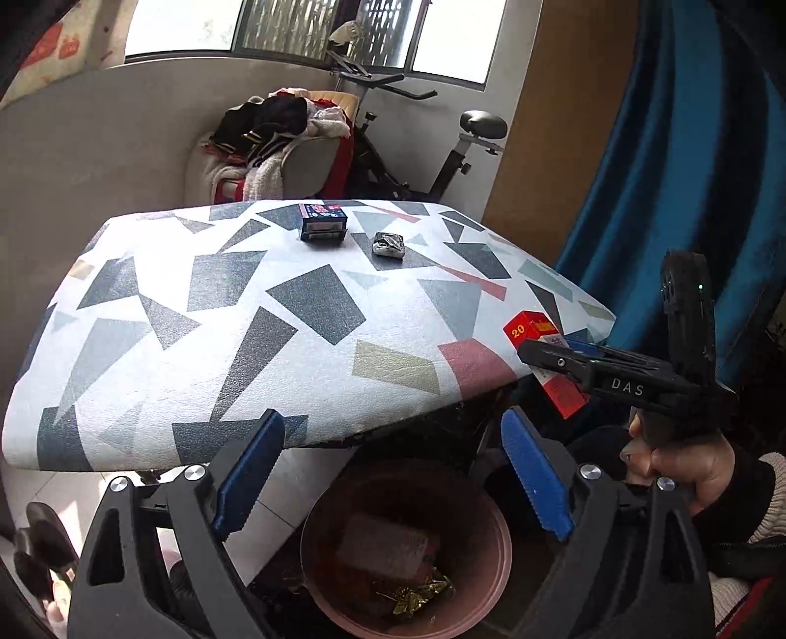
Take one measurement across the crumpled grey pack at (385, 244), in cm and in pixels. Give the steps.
Real span ≈ 5.6 cm
Edges: (372, 242), (405, 248)
Apparent span = √((405 - 372)² + (248 - 242)²) = 34 px
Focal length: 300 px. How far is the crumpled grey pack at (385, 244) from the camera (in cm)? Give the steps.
Distance = focal length · real span / apparent span = 300 · 5.6 / 34 = 49.4 cm
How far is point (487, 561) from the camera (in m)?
0.310
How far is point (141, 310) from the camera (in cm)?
27.6
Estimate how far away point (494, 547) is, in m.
0.309
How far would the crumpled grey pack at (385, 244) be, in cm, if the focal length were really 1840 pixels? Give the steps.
Distance = focal length · real span / apparent span = 1840 · 5.6 / 34 = 303.1 cm
